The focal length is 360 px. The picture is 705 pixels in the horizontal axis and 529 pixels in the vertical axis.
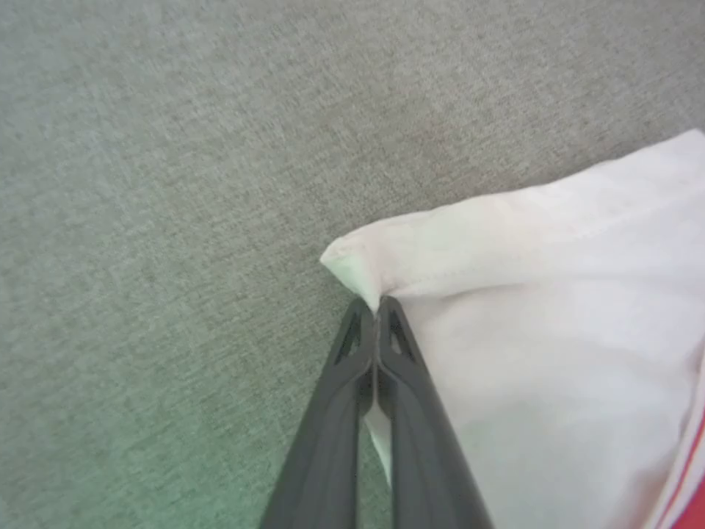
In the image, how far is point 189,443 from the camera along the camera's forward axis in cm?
9.4

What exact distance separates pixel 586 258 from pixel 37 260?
0.504 feet

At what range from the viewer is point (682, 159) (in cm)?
11.1

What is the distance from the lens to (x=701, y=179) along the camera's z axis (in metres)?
0.111

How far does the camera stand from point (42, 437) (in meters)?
0.093

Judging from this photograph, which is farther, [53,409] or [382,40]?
[382,40]

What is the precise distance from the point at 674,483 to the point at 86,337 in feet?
0.547

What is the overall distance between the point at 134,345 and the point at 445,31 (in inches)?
5.24

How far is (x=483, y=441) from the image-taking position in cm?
9.9

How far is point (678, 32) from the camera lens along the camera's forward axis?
121 millimetres

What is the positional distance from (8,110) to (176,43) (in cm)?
5.1

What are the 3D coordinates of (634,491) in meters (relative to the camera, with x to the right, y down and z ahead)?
(0.080, 0.065, 0.095)

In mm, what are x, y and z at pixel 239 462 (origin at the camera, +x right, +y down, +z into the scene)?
(-28, 49, 94)

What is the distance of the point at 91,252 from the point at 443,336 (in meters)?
0.098

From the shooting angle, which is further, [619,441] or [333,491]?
[619,441]

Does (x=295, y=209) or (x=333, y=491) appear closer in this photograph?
(x=333, y=491)

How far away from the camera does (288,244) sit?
102 mm

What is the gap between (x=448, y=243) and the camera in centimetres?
10.4

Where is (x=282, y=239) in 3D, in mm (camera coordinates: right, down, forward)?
(-19, -7, 103)

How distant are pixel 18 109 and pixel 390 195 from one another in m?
0.110

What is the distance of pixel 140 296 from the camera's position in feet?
0.325
